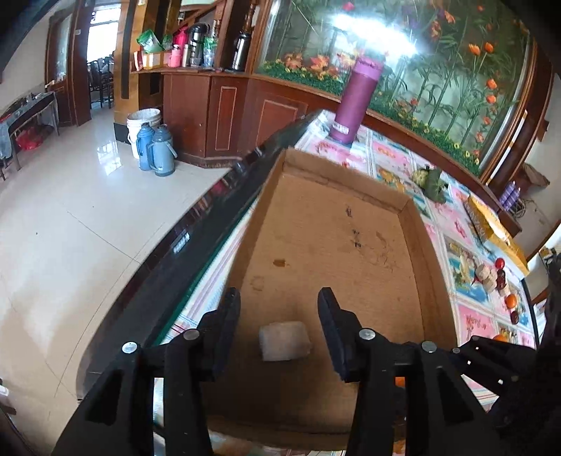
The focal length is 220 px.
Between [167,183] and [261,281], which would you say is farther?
[167,183]

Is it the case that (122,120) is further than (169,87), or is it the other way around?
(122,120)

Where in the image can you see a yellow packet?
(491, 225)

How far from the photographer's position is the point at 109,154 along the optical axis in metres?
1.45

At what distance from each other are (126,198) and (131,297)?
1.41 meters

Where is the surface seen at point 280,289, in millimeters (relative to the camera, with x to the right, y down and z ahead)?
(1, 45, 176)

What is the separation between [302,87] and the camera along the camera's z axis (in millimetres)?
1078

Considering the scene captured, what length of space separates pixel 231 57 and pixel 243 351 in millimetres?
1667

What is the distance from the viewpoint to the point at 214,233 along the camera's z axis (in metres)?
0.21

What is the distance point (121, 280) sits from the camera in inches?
32.91

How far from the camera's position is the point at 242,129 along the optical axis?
1399mm

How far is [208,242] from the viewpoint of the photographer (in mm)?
199

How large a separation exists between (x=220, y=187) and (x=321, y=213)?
0.427 feet

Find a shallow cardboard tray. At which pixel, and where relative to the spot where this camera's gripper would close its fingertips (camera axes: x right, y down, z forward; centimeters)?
(414, 225), offset (19.1, -5.0, 13.1)

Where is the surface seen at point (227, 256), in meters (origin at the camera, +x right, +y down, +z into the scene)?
(-0.047, 0.019, 0.191)

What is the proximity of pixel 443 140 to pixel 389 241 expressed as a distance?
4.630 ft

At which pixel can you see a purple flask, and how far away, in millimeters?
(356, 102), 386 millimeters

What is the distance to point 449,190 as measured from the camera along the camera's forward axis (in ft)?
1.59

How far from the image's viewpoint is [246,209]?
237 millimetres

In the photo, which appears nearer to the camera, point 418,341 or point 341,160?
point 418,341
